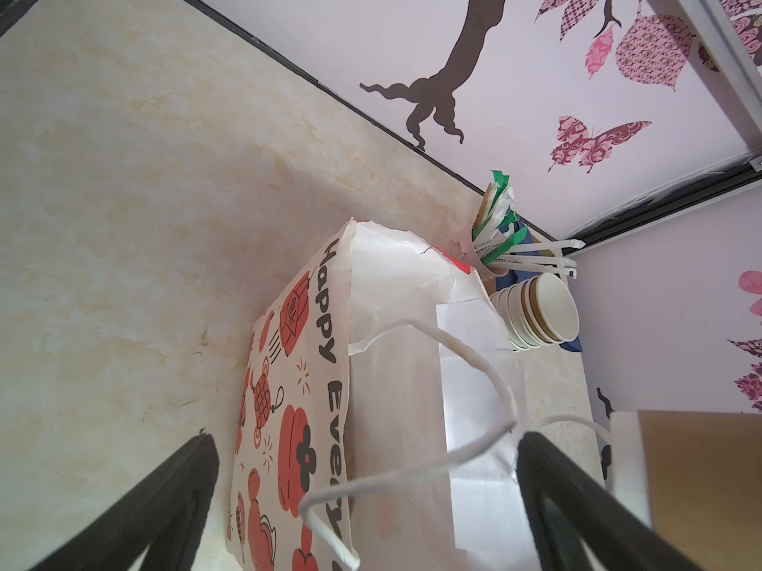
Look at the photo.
<question>Say how far the tool tip is from the bag at pixel (338, 359).</question>
<answer>2.6 inches</answer>
